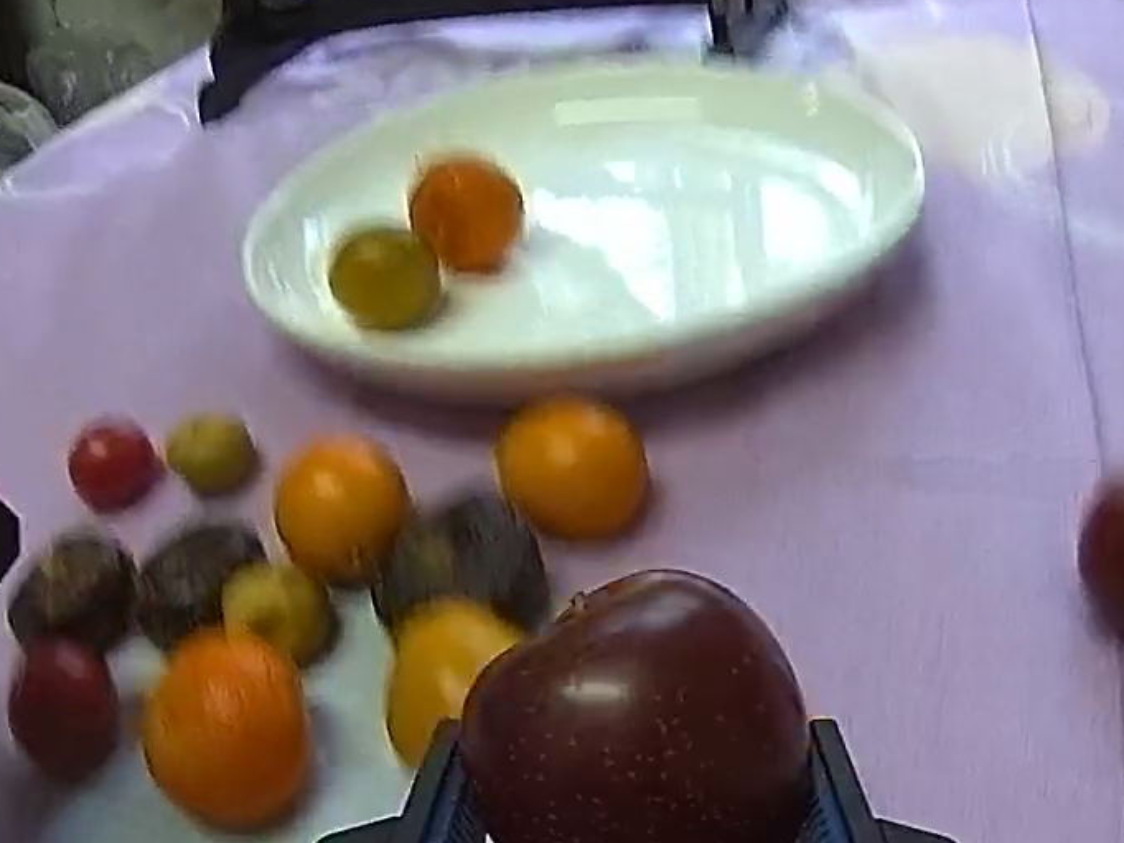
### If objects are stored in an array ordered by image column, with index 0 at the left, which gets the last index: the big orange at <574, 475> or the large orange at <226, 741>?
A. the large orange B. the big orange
B.

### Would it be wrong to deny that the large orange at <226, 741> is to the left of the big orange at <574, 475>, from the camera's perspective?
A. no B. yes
B.

